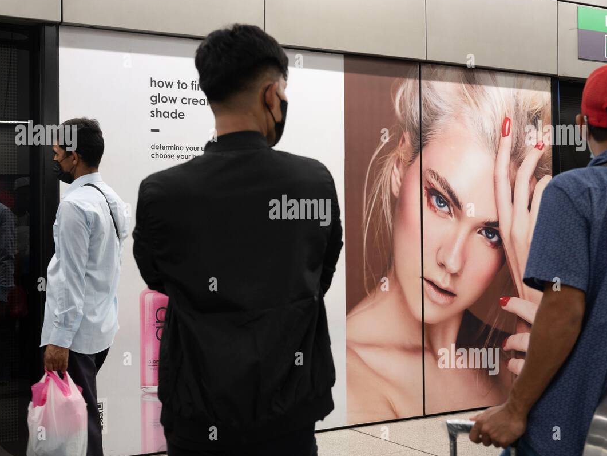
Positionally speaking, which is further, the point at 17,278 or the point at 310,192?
the point at 17,278

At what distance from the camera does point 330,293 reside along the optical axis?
4660 mm

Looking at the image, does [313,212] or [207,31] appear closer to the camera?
[313,212]

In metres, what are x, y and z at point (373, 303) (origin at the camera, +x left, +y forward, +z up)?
(-0.49, 4.80, -0.53)

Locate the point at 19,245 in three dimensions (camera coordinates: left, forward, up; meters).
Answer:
(1.63, 3.90, -0.10)

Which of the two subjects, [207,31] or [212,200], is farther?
[207,31]

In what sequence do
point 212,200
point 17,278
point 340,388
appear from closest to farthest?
point 212,200 < point 17,278 < point 340,388

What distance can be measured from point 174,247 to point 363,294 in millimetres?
3517

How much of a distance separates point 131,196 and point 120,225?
860mm

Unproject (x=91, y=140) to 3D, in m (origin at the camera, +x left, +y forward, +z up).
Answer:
(1.04, 3.33, 0.43)

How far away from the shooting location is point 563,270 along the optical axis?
5.00 ft

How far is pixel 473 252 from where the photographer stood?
5157 mm

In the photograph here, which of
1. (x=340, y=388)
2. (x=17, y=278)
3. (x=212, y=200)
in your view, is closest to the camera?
(x=212, y=200)

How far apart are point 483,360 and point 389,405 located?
934 millimetres

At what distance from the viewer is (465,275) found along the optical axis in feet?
16.9

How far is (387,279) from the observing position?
486 centimetres

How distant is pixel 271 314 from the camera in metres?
1.35

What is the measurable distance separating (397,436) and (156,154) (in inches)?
95.3

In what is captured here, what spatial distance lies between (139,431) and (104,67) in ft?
7.11

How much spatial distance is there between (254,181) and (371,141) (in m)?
3.55

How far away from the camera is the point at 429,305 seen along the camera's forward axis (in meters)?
5.00

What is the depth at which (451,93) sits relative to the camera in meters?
5.14

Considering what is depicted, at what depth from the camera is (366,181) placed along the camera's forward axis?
4820mm
